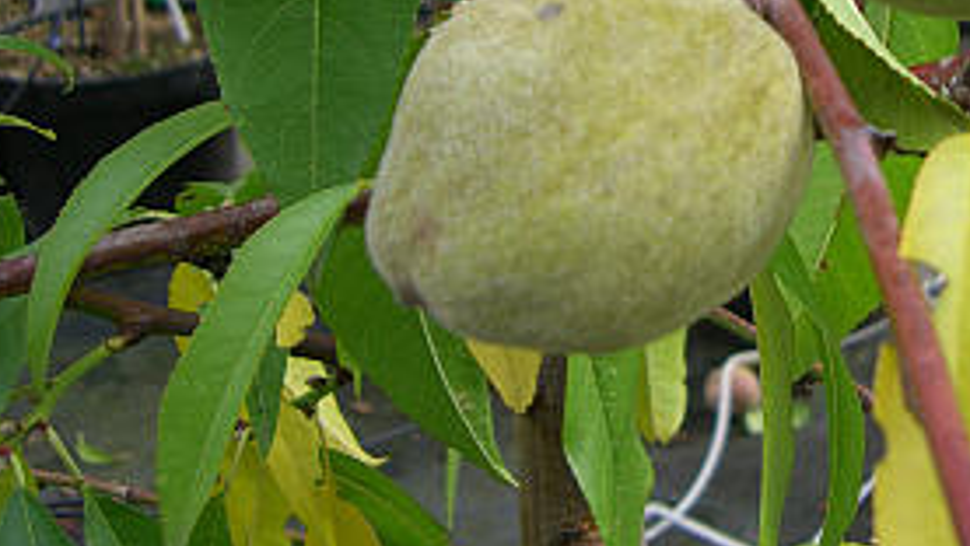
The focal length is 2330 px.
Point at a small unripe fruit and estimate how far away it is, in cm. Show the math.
Pixel: (590, 148)
Edge pixels: (404, 299), (758, 19)
Apparent size = sqrt((758 - 404)^2 + (299 - 19)^2) = 451 px
True size ≈ 5.2 cm
Distance from the camera = focal length * true size / apparent size = 2330 * 5.2 / 451 = 26.9 cm
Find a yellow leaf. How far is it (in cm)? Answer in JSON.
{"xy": [257, 519], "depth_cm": 39.4}
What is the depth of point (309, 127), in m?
0.310
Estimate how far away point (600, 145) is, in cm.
26.5
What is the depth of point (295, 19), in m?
0.308
